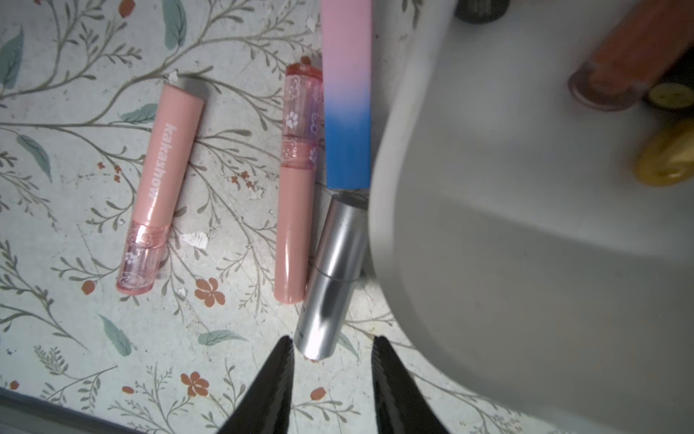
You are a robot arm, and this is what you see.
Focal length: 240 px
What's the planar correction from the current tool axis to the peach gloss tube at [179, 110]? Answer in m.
left 0.075 m, up 0.076 m
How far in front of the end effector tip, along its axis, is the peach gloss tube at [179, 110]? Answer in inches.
roughly 2.3 in
